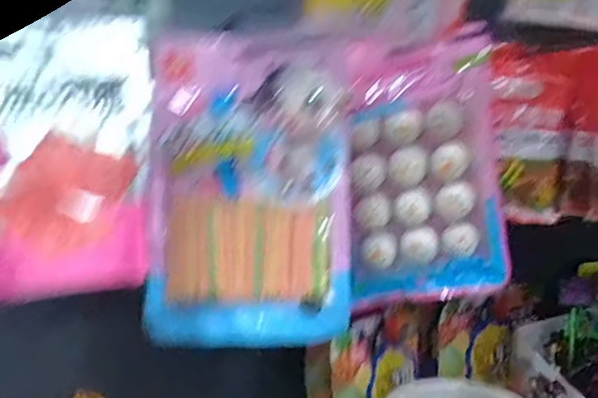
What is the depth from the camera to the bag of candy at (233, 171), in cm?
52.8
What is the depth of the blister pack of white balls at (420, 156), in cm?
60.0
